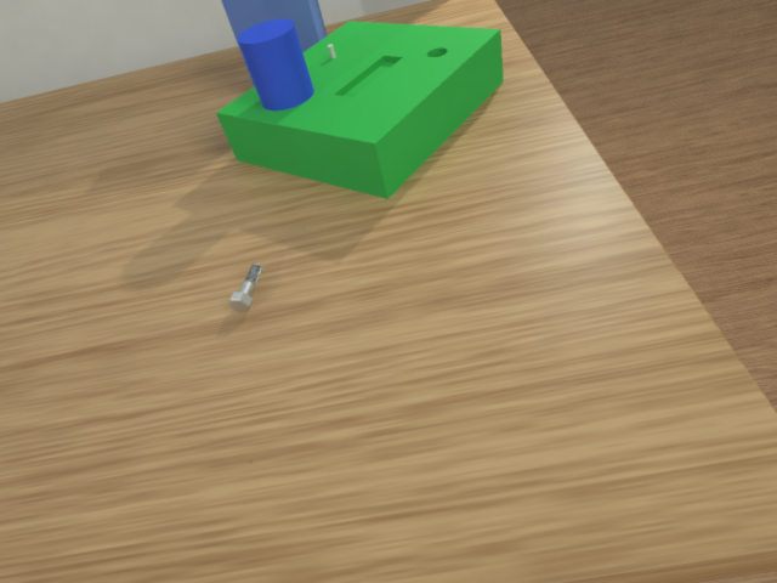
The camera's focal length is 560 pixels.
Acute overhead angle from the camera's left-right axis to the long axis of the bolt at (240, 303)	81 deg
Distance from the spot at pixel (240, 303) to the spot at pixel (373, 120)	0.16 meters
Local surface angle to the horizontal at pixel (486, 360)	0 deg
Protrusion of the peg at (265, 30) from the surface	0.05 meters
